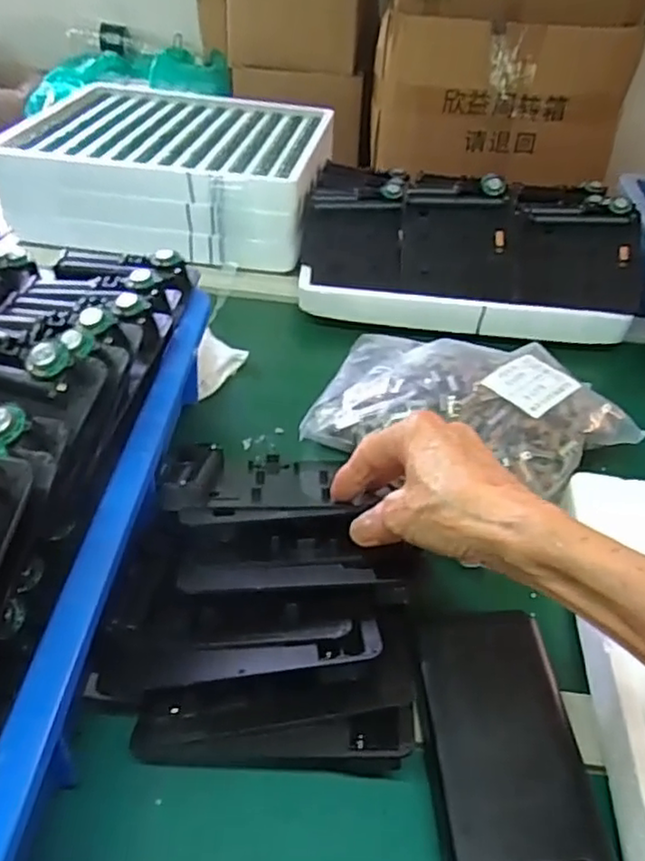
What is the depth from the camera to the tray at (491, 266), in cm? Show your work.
Opposite edges: (300, 242), (642, 268)
Real span parallel to the image plane ≈ 35.6 cm
Span in the image = √((642 − 300)² + (268 − 242)²) = 343 px
Focal length ≈ 640 px
Distance from the camera = focal length × real span ÷ span in the image = 640 × 35.6 ÷ 343 = 66.4 cm
